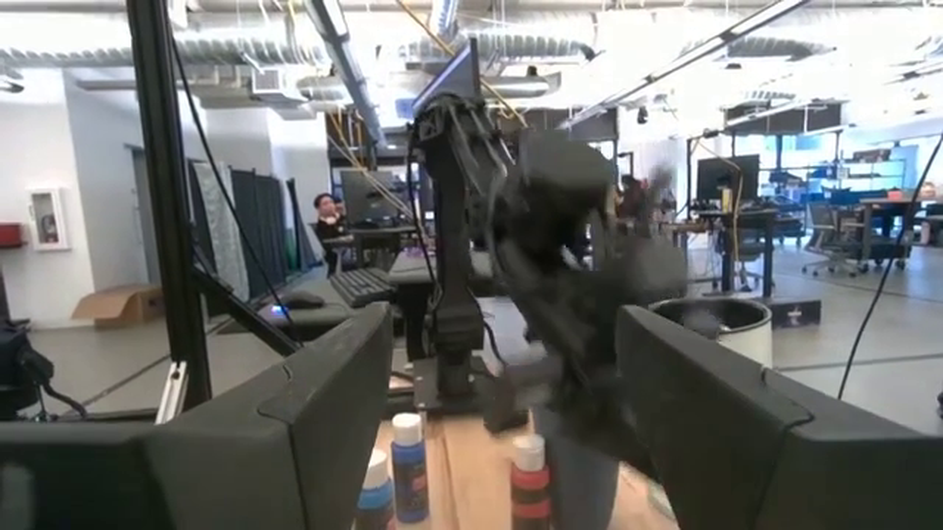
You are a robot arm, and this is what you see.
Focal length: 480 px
Checking: how far is the small bottle at [528, 468] from my camera right now?
(1) 722 millimeters (2) 398 millimeters
(2)
how far r the fingers from the blue bottle at [374, 502]
(1) 330 millimeters (2) 157 millimeters
(1)
How far does the small bottle at [528, 468] sit to either side of the jaws?
(1) right 40 millimeters (2) left 40 millimeters
(1)
